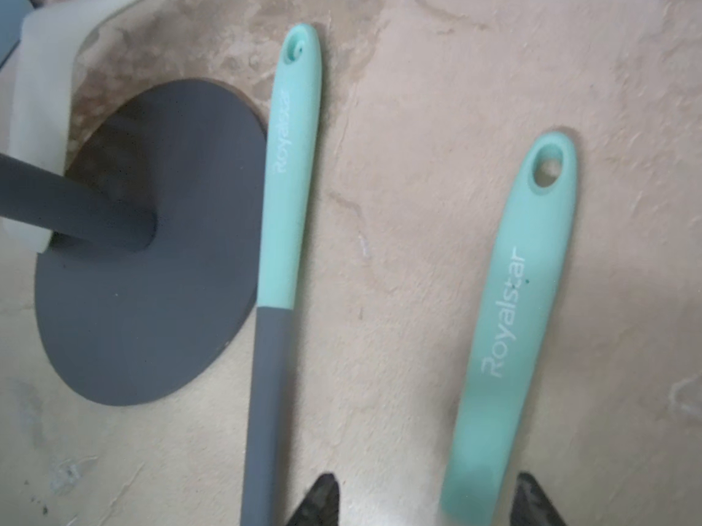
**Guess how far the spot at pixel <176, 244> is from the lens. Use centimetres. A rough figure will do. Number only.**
20

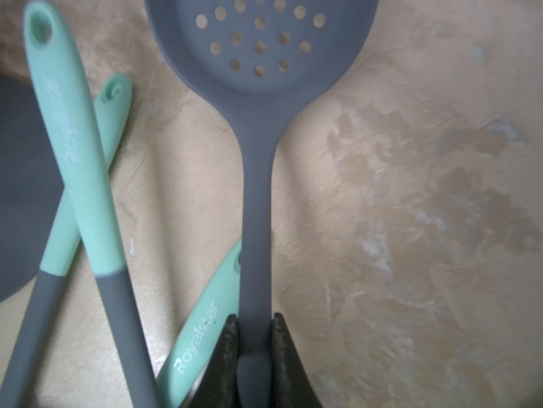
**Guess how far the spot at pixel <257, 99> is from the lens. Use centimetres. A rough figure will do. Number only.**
11

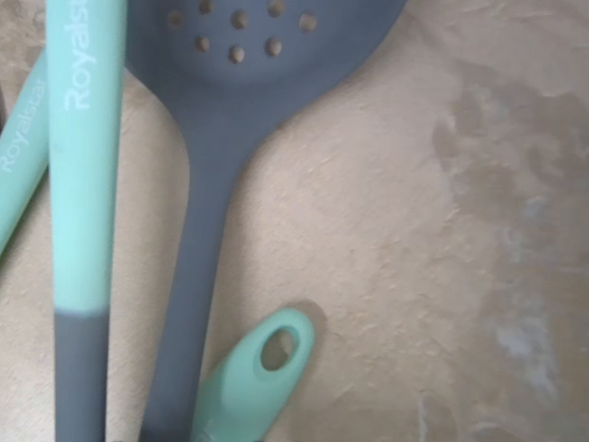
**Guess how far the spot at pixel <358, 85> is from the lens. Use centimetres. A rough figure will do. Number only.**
15

